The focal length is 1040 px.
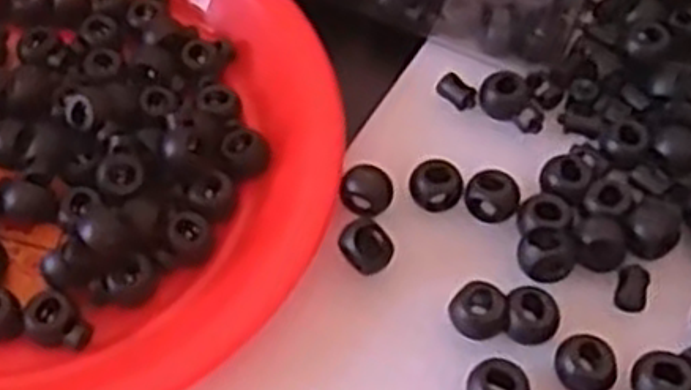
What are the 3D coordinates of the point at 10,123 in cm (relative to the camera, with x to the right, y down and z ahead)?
(-11.8, -2.5, 35.8)

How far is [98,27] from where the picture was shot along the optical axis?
39.2 centimetres

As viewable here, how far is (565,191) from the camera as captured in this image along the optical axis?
357 millimetres

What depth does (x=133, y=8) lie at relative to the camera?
39.8 centimetres

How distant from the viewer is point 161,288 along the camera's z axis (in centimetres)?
34.5

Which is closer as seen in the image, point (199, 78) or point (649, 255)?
point (649, 255)

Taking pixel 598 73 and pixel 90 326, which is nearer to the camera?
pixel 90 326

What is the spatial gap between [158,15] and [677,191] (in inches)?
7.76

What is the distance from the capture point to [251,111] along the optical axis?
1.275 ft

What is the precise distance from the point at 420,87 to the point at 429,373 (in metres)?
0.11

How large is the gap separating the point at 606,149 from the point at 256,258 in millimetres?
128

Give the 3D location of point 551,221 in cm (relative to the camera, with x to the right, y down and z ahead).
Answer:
(6.6, 0.8, 34.7)

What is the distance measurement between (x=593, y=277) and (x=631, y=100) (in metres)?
0.08

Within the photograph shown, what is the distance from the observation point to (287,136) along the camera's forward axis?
1.203ft

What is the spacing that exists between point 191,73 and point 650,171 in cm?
16.5

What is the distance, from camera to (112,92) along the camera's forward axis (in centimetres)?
36.6

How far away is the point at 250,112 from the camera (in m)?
0.39

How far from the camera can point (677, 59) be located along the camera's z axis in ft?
1.29

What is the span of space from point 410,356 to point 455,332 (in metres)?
0.02

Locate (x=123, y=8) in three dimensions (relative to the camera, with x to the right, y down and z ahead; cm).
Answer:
(-8.7, -7.3, 39.8)
